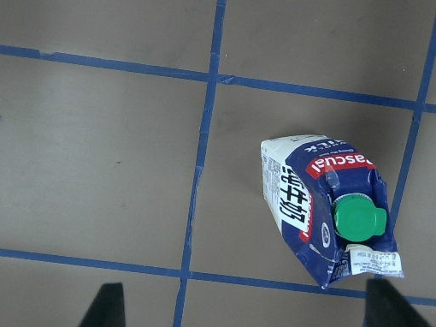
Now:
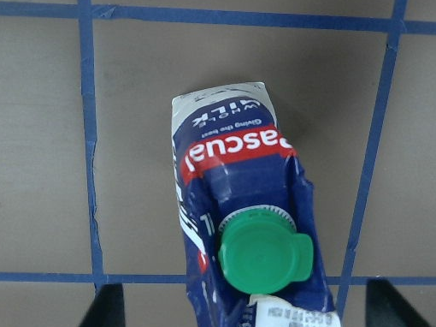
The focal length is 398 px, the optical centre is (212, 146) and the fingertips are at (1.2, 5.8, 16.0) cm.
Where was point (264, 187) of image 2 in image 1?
[359, 183]
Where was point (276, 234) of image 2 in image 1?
[367, 208]
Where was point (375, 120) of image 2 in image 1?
[402, 171]
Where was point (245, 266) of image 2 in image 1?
[349, 224]
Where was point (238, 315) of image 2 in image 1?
[340, 255]
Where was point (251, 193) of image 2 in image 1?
[352, 185]
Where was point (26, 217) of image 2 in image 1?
[140, 219]
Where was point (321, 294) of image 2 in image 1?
[390, 243]
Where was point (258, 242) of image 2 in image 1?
[357, 210]
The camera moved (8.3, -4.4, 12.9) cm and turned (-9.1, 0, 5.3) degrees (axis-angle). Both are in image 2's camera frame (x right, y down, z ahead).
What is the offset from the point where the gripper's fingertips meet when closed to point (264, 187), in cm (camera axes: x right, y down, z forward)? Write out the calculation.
In image 1: (359, 183)
Lens distortion: small
Without the rotation = (359, 183) rotated by (9.1, 0, -5.3) degrees = (359, 106)
Parallax in x = 359 - 264 = 95 px
Pixels from centre = 359 - 212 = 147 px
Depth = (focal length * move right - pixels from centre * move ahead) / parallax = (398 * 8.3 - 147 * 12.9) / 95 = (3303.4 - 1896.3) / 95 = 1407.1 / 95 = 14.8 cm
Right of the camera = (x - centre x) * depth / focal length = (264 - 212) * 14.8 / 398 = 1.9 cm
Down from the camera = (y - centre y) * depth / focal length = (187 - 146) * 14.8 / 398 = 1.5 cm
Offset = (right, down, depth) - fingertips = (1.9, 1.5, 14.8) - (1.2, 5.8, 16.0) = (0.7, -4.3, -1.2) cm
Between the fingers? no
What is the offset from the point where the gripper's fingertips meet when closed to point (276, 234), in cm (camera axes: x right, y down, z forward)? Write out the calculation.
In image 1: (367, 208)
Lens distortion: small
Without the rotation = (367, 208) rotated by (9.1, 0, -5.3) degrees = (368, 130)
Parallax in y = 130 - 234 = -104 px
Pixels from centre = 130 - 146 = -16 px
Depth = (focal length * move down - pixels from centre * move ahead) / parallax = (398 * (-4.4) - (-16) * 12.9) / (-104) = (-1751.2 - (-206.4)) / (-104) = -1544.8 / (-104) = 14.9 cm
Right of the camera = (x - centre x) * depth / focal length = (276 - 212) * 14.9 / 398 = 2.4 cm
Down from the camera = (y - centre y) * depth / focal length = (234 - 146) * 14.9 / 398 = 3.3 cm
Offset = (right, down, depth) - fingertips = (2.4, 3.3, 14.9) - (1.2, 5.8, 16.0) = (1.2, -2.5, -1.1) cm
Between the fingers? no
